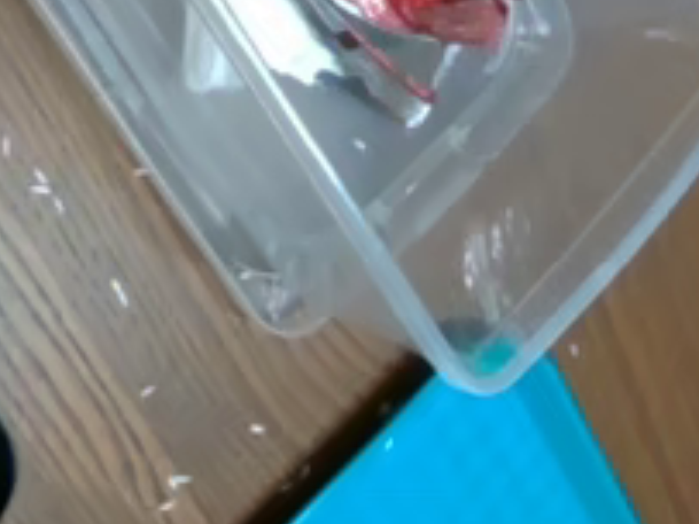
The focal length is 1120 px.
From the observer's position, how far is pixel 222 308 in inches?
15.90

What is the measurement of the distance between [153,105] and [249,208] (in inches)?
2.03

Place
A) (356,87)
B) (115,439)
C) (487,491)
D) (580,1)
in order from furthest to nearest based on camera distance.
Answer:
(487,491) > (580,1) > (356,87) > (115,439)

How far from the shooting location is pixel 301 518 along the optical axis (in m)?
0.428

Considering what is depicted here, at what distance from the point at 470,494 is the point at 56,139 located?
0.244 meters

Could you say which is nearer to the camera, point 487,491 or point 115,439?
point 115,439

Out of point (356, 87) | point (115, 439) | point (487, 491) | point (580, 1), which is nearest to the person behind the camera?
point (115, 439)

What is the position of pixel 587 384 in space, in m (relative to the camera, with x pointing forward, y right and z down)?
(0.535, 0.108, 0.056)

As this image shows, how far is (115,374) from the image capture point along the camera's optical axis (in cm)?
38.1

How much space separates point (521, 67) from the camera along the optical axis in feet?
1.538

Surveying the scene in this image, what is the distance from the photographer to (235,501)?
42.2 cm

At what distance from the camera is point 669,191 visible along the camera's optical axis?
1.248 feet

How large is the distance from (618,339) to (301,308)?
194 millimetres

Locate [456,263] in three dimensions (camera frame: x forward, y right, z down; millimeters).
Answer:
(464, 42, 0)

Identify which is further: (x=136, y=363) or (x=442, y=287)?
(x=442, y=287)

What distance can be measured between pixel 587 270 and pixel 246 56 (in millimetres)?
145

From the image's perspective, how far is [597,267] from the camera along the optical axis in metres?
0.364

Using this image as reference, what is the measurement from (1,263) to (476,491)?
24.1cm

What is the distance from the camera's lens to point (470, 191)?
1.508 feet

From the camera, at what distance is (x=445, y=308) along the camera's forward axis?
1.516 ft

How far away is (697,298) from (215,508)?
11.13 inches

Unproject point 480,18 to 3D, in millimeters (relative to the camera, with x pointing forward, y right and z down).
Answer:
(409, 46, -88)

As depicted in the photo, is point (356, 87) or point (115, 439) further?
point (356, 87)
